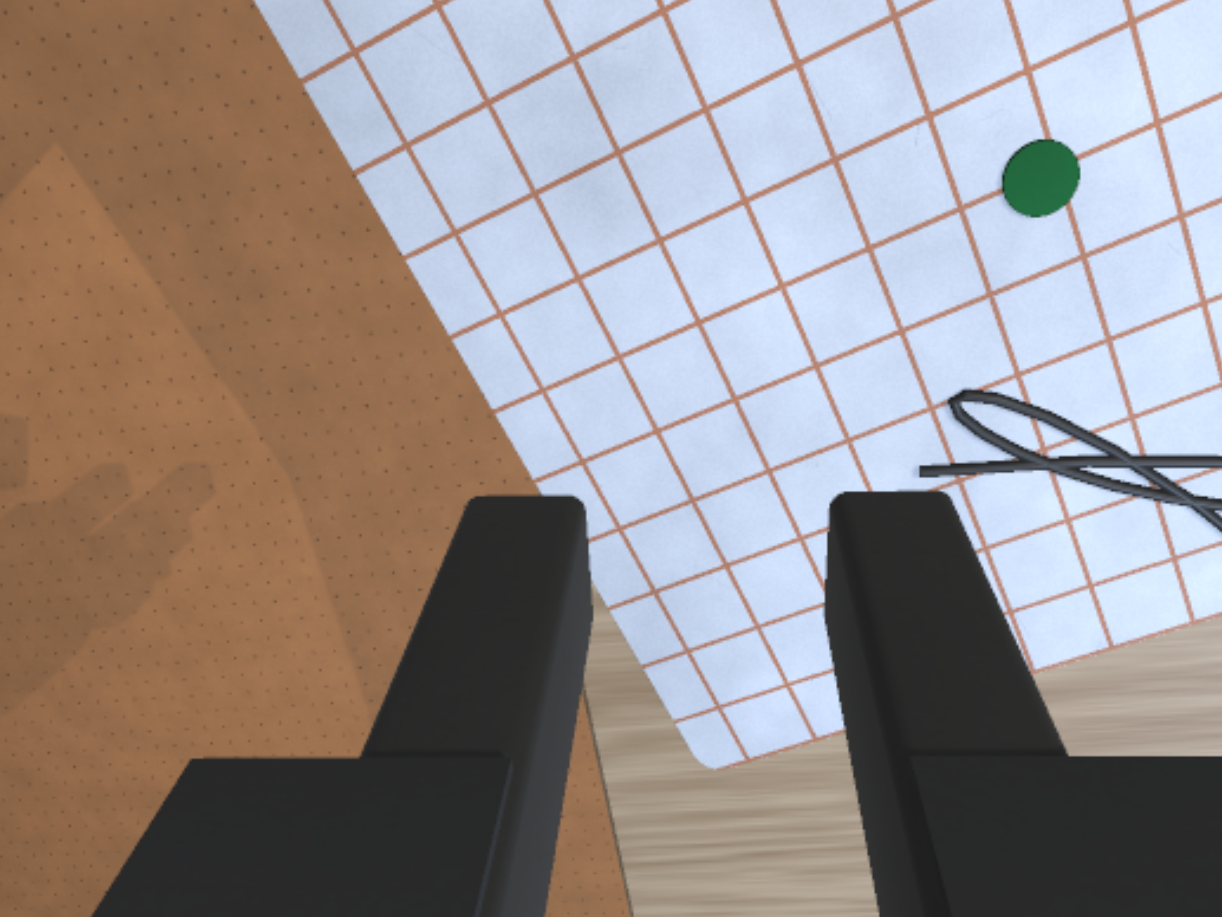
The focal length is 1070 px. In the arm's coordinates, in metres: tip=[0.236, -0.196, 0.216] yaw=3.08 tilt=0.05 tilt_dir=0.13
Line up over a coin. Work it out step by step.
Coin: at (1041, 178)
Where the gripper would land: (739, 190)
Error right in the picture ≈ 0.080 m
Error up in the picture ≈ 0.002 m
Picture right, in the arm's axes = (cos(yaw), sin(yaw)) = (cos(3.08), sin(3.08)) = (-0.998, 0.062)
Picture up, in the arm's axes = (-sin(yaw), cos(yaw)) = (-0.062, -0.998)
Move = error right * picture right + error up * picture up = 0.080 * (-0.998, 0.062) + 0.002 * (-0.062, -0.998) = (-0.080, 0.003) m
Goal = tip + move = (0.236, -0.196) + (-0.080, 0.003) = (0.156, -0.193) m
Length of the move = sqrt((-0.080)^2 + 0.003^2) = 0.080 m
Already lined up (within 0.02 m)? 0.080 >= 0.02, so no
